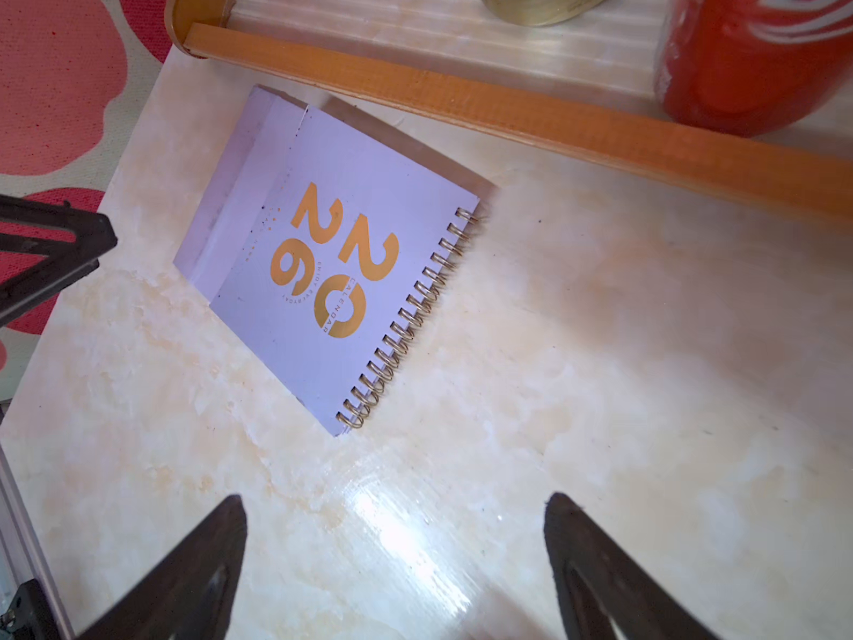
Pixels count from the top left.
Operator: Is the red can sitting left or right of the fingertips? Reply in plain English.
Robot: Confirmed: right.
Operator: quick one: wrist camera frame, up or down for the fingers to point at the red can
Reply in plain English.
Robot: Up, as the camera sees it.
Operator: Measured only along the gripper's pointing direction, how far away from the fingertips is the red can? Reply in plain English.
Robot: 7.2 cm from the fingertips.
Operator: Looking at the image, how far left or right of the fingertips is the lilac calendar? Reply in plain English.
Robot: Approximately 3.4 cm to the left.
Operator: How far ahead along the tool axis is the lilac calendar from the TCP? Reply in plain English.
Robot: Roughly 14.6 cm ahead of the tips.
